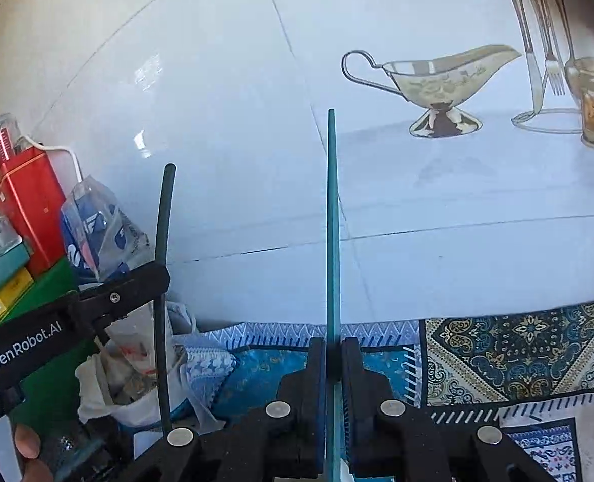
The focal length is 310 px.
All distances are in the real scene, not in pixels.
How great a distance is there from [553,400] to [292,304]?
313 mm

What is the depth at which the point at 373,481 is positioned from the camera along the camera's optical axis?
219mm

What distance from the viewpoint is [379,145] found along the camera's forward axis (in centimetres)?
22.9

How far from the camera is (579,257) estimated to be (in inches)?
7.89

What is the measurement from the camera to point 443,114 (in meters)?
0.198

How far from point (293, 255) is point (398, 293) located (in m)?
0.113

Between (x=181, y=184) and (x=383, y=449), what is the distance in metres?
0.312

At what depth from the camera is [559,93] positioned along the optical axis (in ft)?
0.490

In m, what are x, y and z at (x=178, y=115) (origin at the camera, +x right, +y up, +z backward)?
(-0.117, 0.124, -0.271)

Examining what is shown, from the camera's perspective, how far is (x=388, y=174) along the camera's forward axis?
23.9cm

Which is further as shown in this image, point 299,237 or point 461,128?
point 299,237

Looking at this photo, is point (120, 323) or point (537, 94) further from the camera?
point (120, 323)

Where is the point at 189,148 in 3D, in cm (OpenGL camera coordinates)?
(-10.7, 9.2, -28.7)

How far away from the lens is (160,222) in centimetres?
17.5

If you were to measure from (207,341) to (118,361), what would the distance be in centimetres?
16.2

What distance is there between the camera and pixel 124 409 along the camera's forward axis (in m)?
0.275

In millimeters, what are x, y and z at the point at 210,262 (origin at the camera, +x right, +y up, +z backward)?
(-103, -24, -361)

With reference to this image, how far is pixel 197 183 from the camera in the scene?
12.06 inches

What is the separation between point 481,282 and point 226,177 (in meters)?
0.264

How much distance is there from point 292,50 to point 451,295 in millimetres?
264

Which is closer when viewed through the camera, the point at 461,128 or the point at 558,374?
the point at 461,128

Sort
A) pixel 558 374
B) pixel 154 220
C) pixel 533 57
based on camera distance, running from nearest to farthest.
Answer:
1. pixel 533 57
2. pixel 558 374
3. pixel 154 220

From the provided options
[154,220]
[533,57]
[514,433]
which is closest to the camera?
[533,57]
